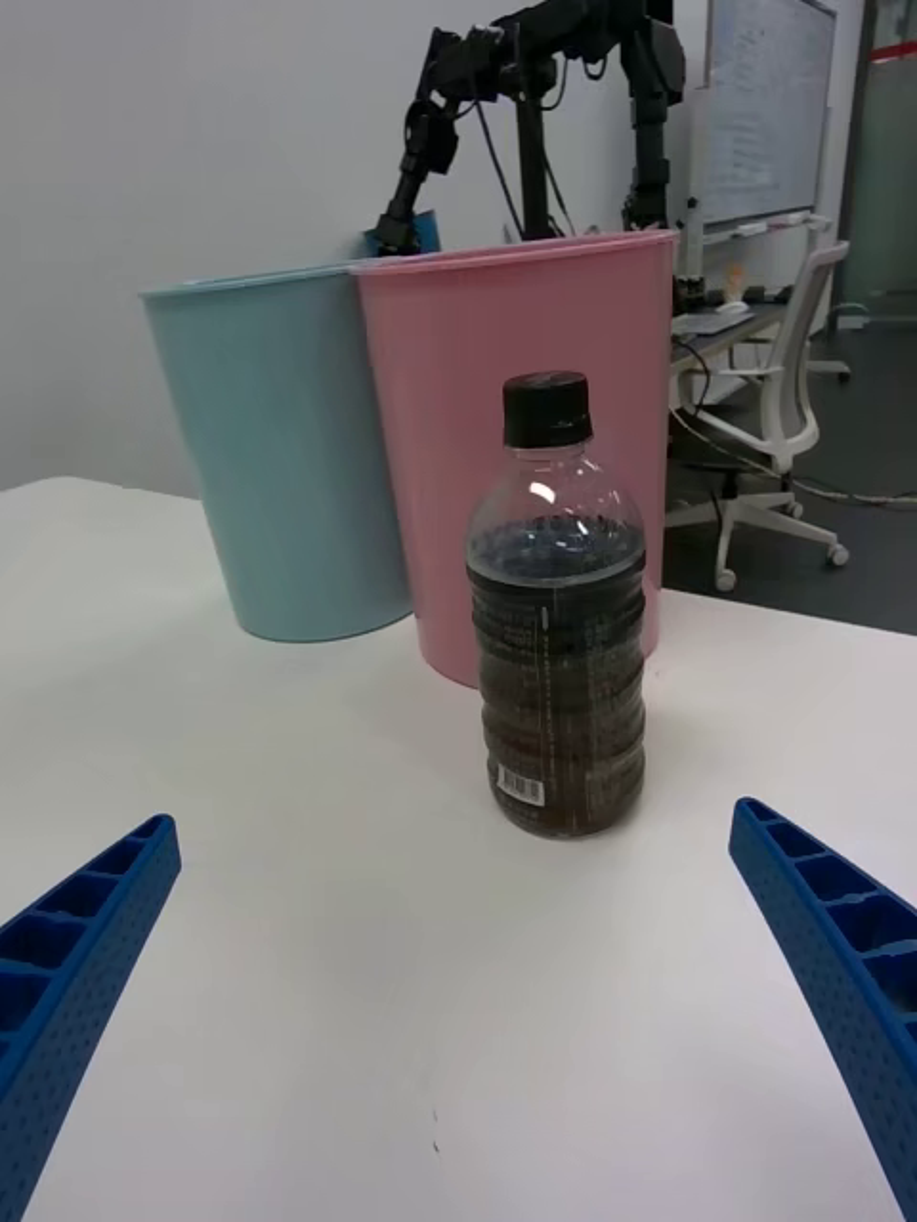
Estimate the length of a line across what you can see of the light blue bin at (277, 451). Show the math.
Real size ≈ 21.8 cm
Opposite edges: (247, 278), (310, 640)
Size in the image = √((310 − 247)² + (640 − 278)²) = 367 px
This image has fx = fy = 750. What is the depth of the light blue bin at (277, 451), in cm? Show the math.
Distance from the camera = focal length × real size ÷ size in the image = 750 × 21.8 ÷ 367 = 44.6 cm
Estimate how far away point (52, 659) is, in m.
0.512
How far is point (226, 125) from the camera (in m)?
1.632
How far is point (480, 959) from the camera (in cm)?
26.6
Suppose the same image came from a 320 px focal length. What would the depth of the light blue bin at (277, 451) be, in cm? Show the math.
Distance from the camera = focal length × real size ÷ size in the image = 320 × 21.8 ÷ 367 = 19.0 cm
